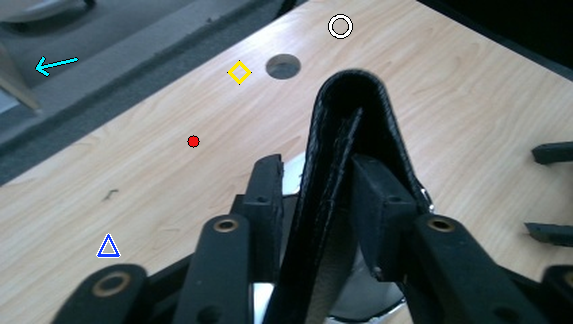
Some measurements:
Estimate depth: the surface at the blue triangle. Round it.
About 30 centimetres.
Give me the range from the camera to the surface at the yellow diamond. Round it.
Close to 41 centimetres.
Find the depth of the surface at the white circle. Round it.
Its depth is about 44 centimetres.
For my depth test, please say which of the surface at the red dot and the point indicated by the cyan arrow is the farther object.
Probably the point indicated by the cyan arrow.
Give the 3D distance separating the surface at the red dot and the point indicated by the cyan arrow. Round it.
Around 138 centimetres, point to point.
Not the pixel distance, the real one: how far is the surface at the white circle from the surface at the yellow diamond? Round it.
I'd say 17 centimetres.
